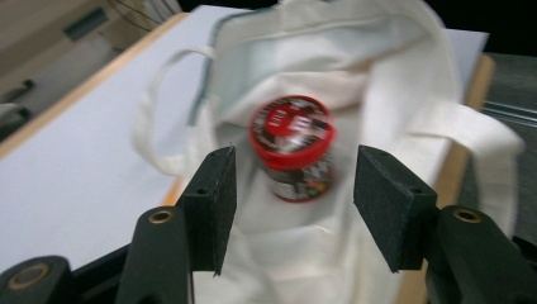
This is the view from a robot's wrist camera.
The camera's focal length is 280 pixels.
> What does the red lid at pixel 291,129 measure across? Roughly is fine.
approximately 6 cm
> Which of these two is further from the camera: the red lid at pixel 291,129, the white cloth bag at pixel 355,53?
the white cloth bag
